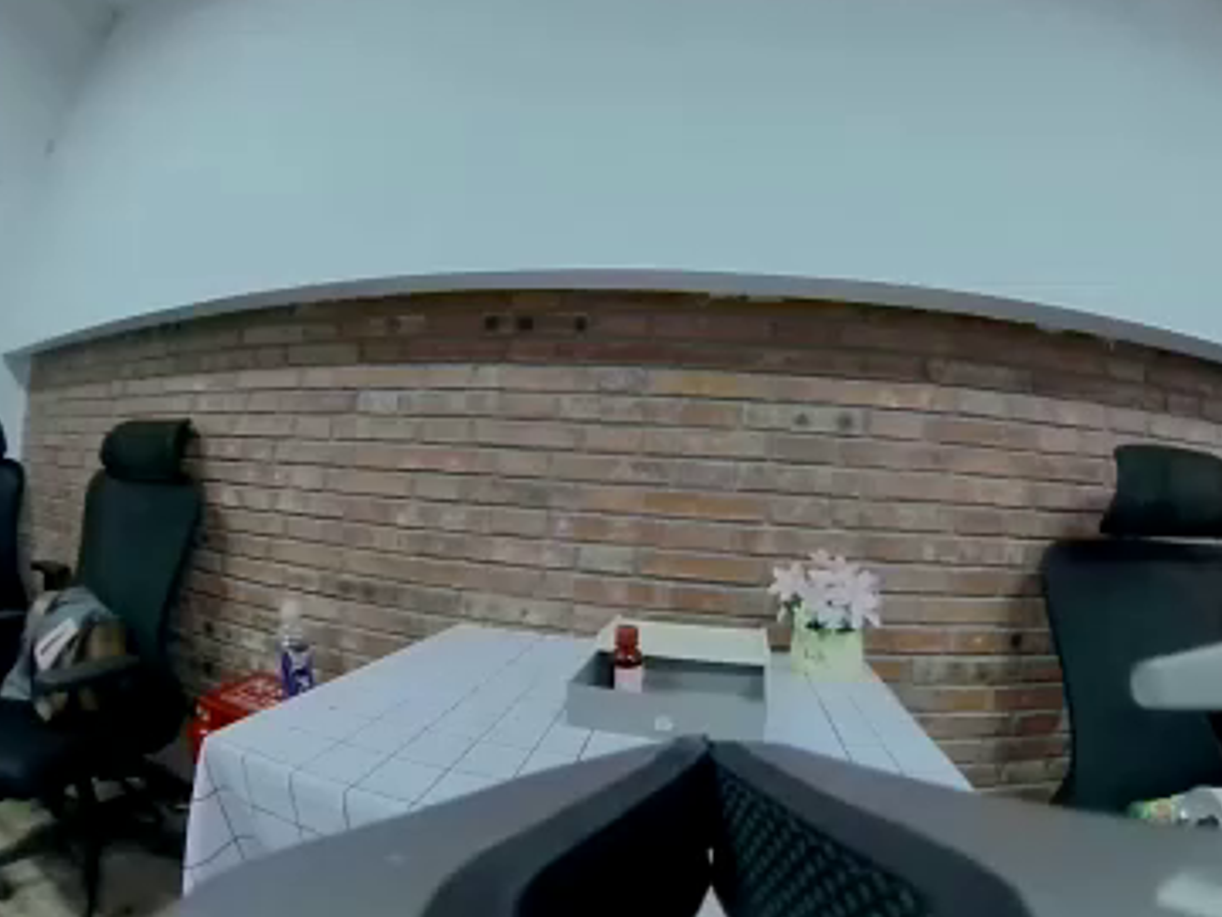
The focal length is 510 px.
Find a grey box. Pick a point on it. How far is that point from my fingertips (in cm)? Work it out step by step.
Where the fingertips would meet: at (724, 725), depth ≈ 11.0 cm
Grey box: at (717, 701), depth ≈ 55.8 cm
Ahead = object depth - fingertip depth = 55.8 - 11.0 = 44.8 cm
Right of the fingertips ≈ 2.4 cm
Down from the fingertips ≈ 18.8 cm
Straight-line distance = √(ahead² + right² + down²) = √(44.8² + 2.4² + 18.8²) = 48.6 cm
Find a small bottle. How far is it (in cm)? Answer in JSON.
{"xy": [626, 633], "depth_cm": 64.9}
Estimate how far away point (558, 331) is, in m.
0.996
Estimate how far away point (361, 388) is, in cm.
102.4
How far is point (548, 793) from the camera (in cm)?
8.5
